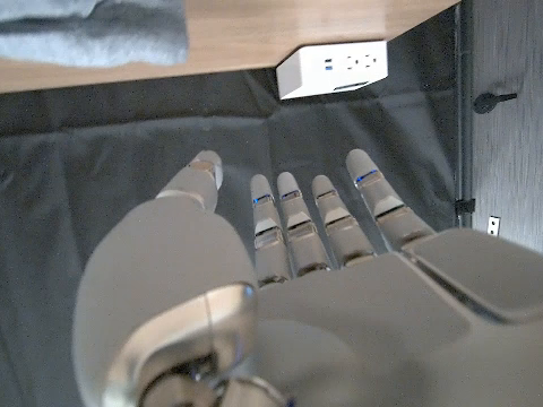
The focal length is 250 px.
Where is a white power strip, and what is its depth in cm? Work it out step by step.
Position in the image: (332, 68)
Edge pixels: (277, 74), (386, 60)
Apparent span = √((386 − 277)² + (74 − 60)²) = 110 px
Real span ≈ 16.0 cm
Depth = focal length × real span / apparent span = 250 × 16.0 / 110 = 36.4 cm
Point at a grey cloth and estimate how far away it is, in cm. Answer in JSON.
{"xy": [112, 33], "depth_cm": 17.4}
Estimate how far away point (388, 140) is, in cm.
47.9
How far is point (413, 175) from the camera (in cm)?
50.5
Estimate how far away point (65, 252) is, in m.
0.340
